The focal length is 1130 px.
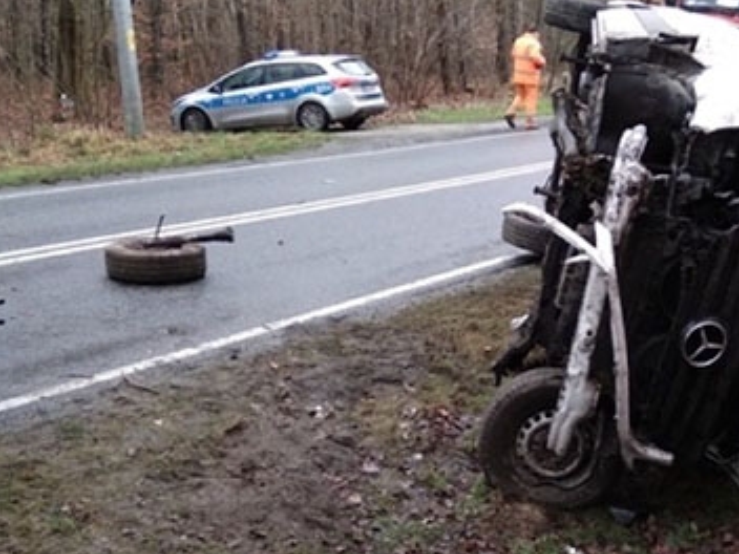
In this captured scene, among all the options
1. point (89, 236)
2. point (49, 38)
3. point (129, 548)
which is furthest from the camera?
point (49, 38)

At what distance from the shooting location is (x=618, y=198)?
14.2ft

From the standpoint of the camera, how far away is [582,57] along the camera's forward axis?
644 cm

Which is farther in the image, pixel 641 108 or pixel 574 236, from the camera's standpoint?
pixel 641 108

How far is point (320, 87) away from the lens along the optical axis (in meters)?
21.4

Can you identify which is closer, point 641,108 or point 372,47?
point 641,108

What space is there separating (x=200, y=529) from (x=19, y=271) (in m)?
4.50

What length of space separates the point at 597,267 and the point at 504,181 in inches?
366

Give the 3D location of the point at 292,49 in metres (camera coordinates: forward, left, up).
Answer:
(30.10, 2.00, 6.03)

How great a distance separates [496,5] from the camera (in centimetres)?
3267

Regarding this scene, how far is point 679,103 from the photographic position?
520cm

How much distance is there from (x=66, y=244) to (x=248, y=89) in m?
13.3

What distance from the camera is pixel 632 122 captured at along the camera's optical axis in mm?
5449

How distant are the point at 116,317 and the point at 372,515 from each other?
3.04 meters

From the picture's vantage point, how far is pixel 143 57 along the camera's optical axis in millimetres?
29334

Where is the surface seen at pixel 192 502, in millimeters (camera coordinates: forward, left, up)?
(4556, 687, -884)

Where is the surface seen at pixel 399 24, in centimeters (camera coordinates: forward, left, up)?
(2948, -81, 663)

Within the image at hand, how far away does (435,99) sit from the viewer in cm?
3028

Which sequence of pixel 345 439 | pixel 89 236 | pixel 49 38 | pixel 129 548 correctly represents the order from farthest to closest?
pixel 49 38 → pixel 89 236 → pixel 345 439 → pixel 129 548

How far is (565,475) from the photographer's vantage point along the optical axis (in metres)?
4.61

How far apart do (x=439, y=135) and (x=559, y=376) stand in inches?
615

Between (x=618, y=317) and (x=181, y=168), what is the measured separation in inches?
444

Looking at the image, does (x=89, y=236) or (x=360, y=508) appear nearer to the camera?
(x=360, y=508)
